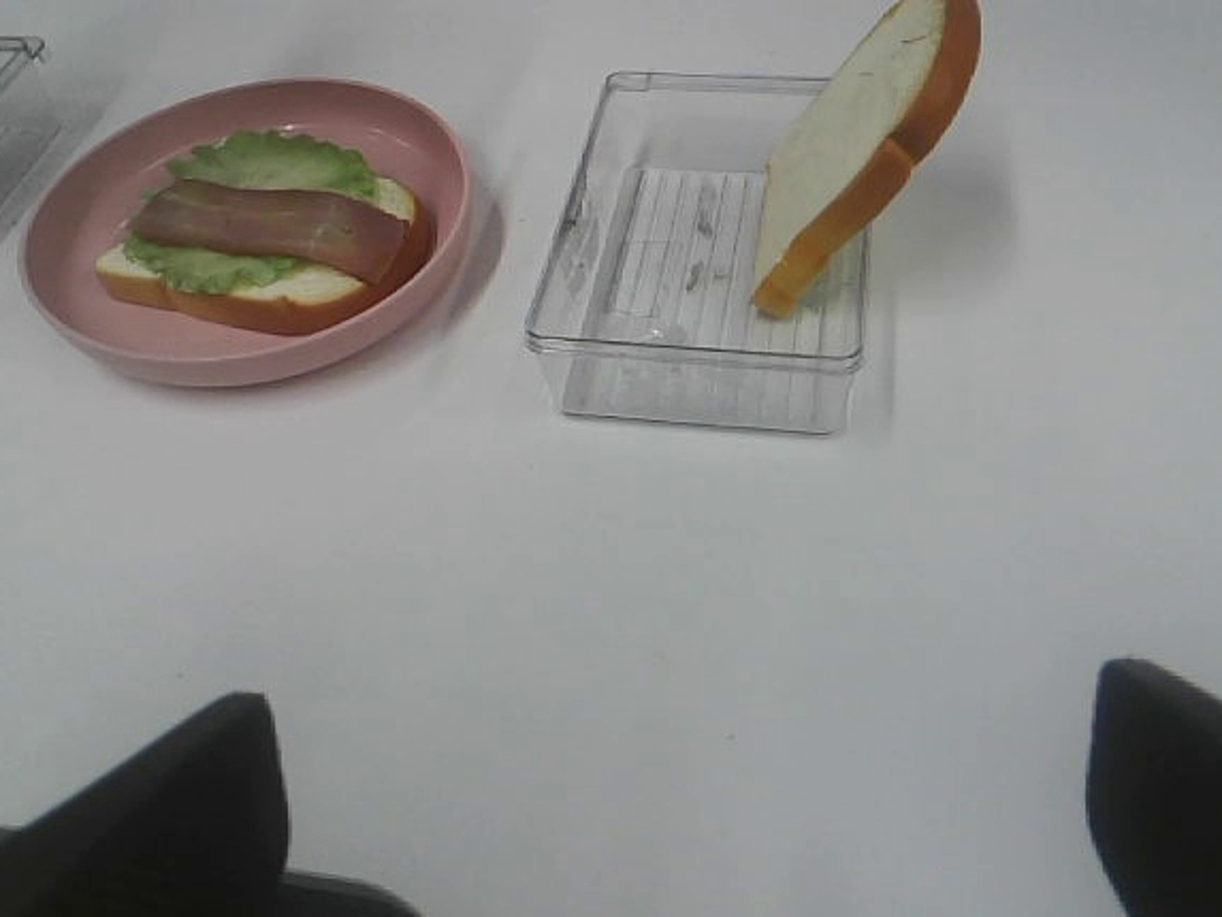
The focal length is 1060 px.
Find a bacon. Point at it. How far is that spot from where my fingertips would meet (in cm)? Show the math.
Where the fingertips would meet: pixel (671, 749), depth ≈ 12.0 cm
Bacon: pixel (331, 229), depth ≈ 47.2 cm
Forward = object depth - fingertip depth = 47.2 - 12.0 = 35.2 cm
Right of the fingertips ≈ -14.9 cm
Down from the fingertips ≈ -13.8 cm
Distance = sqrt(forward^2 + right^2 + down^2) = sqrt(35.2^2 + (-14.9)^2 + (-13.8)^2) = 40.6 cm
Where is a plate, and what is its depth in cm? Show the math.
Position in the image: (161, 346)
Edges: (30, 295), (468, 175)
Span in pixels = sqrt((468 - 30)^2 + (295 - 175)^2) = 454 px
Physical span ≈ 19.7 cm
Distance from the camera = focal length * physical span / span in pixels = 1060 * 19.7 / 454 = 46.0 cm
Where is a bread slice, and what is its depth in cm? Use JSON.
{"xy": [879, 116], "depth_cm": 41.9}
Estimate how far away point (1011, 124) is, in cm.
55.9
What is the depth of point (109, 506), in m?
0.432
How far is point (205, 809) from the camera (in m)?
0.101
